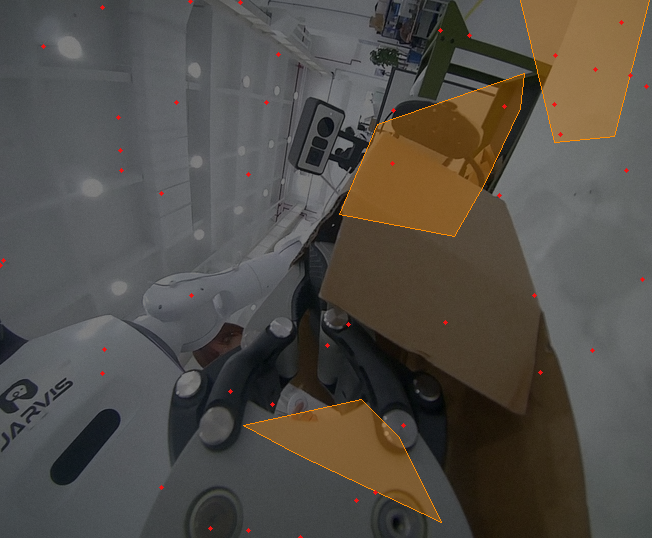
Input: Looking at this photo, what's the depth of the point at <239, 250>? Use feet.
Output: 19.3
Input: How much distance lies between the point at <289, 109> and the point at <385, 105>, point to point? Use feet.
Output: 18.7
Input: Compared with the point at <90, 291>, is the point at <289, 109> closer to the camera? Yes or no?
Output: no
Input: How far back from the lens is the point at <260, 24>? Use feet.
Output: 13.0
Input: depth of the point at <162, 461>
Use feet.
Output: 0.8
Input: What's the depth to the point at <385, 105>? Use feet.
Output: 4.3
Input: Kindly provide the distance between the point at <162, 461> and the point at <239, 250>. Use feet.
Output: 19.4
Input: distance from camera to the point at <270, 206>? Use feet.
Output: 21.8
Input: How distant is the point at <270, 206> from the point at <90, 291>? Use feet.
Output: 14.0
